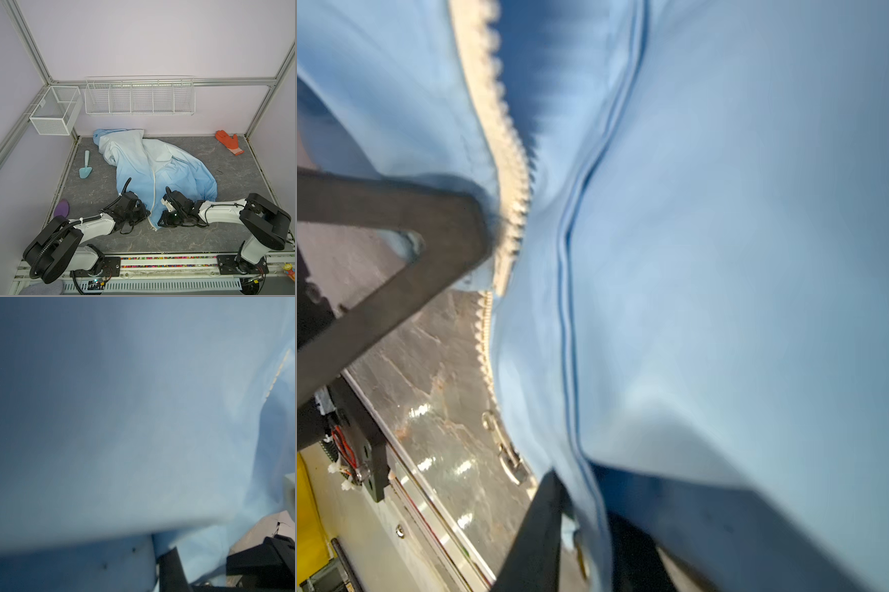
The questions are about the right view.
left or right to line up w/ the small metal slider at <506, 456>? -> left
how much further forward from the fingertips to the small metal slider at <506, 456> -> 31 millimetres
